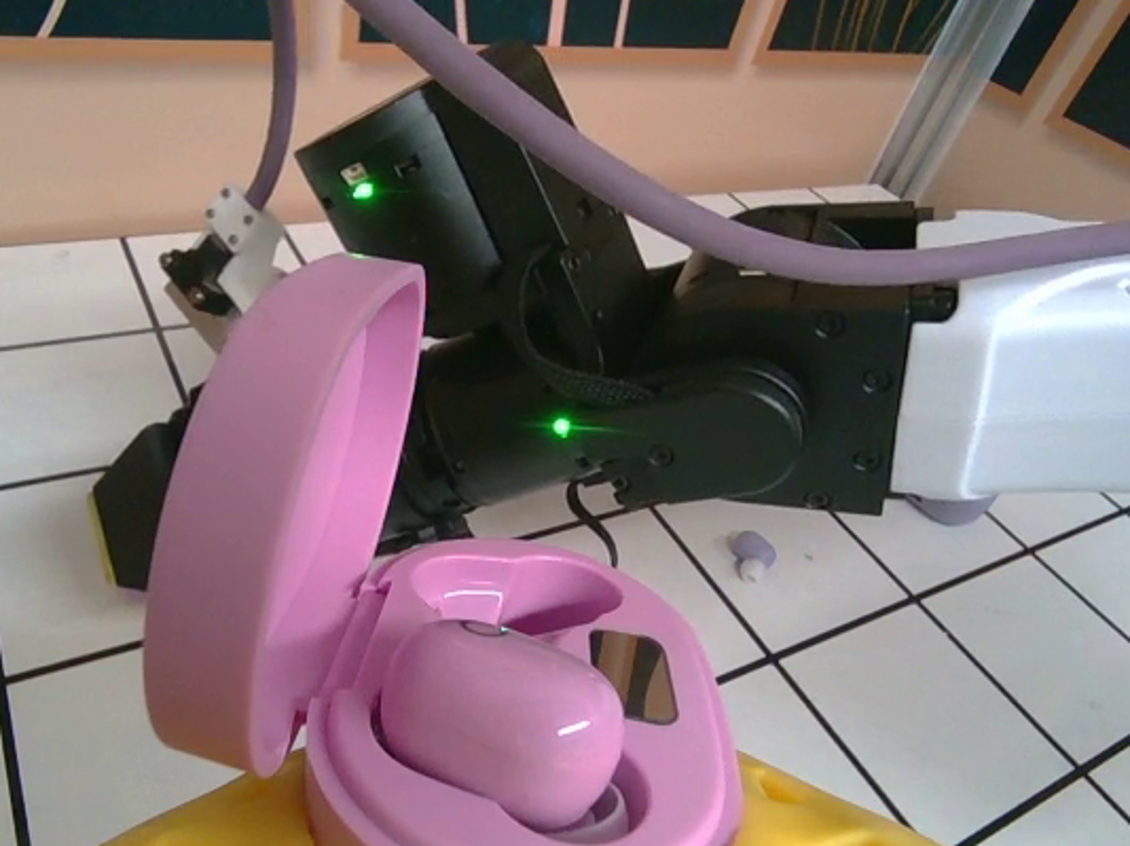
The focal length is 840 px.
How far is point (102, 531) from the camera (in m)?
0.29
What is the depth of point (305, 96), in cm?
51.4
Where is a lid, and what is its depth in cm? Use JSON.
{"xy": [293, 443], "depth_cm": 6.4}
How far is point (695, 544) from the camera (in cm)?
41.8
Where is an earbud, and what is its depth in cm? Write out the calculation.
Position in the image: (489, 709)
Opposite edges: (393, 662), (612, 772)
Size in the image = √((612 - 393)² + (772 - 662)²) = 245 px
Real size ≈ 2.0 cm
Distance from the camera = focal length · real size / size in the image = 840 · 2.0 / 245 = 6.9 cm
